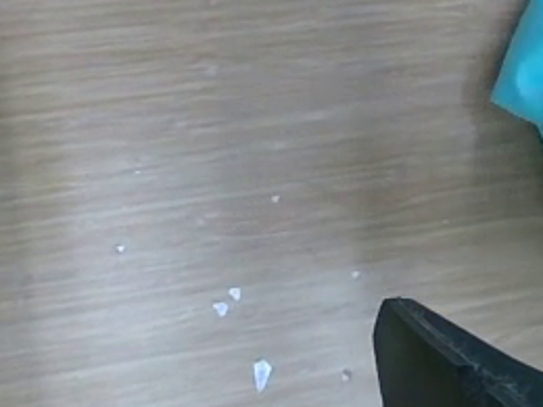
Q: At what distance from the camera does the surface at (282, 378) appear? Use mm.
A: 427
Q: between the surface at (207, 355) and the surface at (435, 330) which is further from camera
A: surface at (207, 355)
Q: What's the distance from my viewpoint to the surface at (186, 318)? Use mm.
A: 407
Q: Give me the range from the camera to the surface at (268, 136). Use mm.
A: 413
